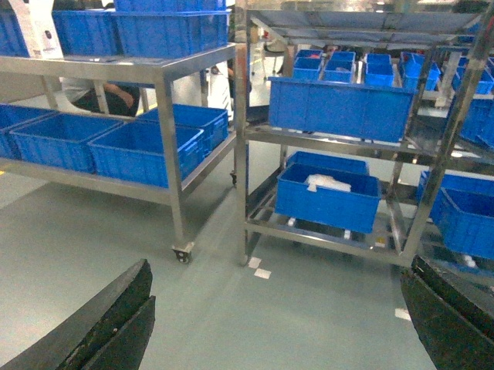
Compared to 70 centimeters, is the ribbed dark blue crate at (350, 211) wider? nope
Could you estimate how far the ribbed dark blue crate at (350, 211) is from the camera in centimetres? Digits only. 127
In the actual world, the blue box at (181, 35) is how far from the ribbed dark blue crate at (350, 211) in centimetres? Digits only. 99
